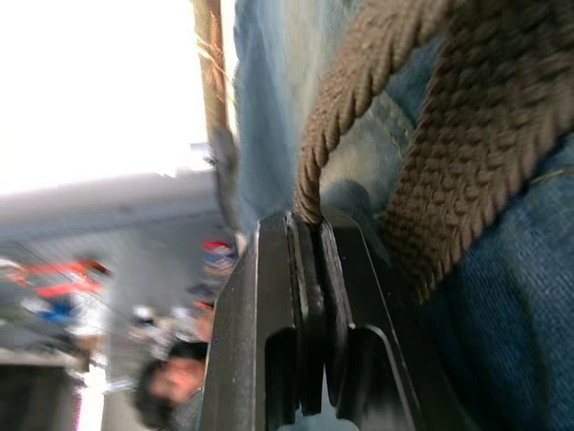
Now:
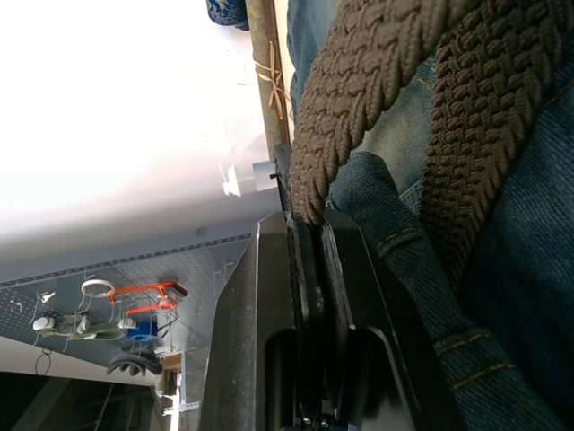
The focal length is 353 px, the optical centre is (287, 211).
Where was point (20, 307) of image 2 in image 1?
out of view
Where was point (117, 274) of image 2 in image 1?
[27, 253]
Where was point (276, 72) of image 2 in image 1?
[218, 50]
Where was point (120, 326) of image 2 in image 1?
[29, 307]
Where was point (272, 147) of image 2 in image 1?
[210, 129]
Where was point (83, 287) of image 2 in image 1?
out of view
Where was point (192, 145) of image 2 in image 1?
[119, 116]
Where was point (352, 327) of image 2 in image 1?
on the gripper
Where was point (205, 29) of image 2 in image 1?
out of view
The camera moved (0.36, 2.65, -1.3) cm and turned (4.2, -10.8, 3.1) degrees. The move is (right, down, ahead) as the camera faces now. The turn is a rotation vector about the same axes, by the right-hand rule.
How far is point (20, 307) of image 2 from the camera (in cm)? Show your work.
In image 1: out of view, so can't triangulate
Depth by eye ≈ 95.4 cm
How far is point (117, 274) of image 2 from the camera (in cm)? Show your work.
In image 1: (27, 253)
Lens distortion: small
Corrected for the turn = (27, 253) rotated by (-4.2, 10.8, -3.1) degrees = (119, 285)
Shift in y = 285 - 274 = 11 px
Pixels from centre = 285 - 211 = 74 px
Depth = (focal length × move down - pixels from centre × move ahead) / shift = (353 × 2.65 - 74 × (-1.3)) / 11 = (935.45 - (-96.2)) / 11 = 1031.65 / 11 = 93.8 cm
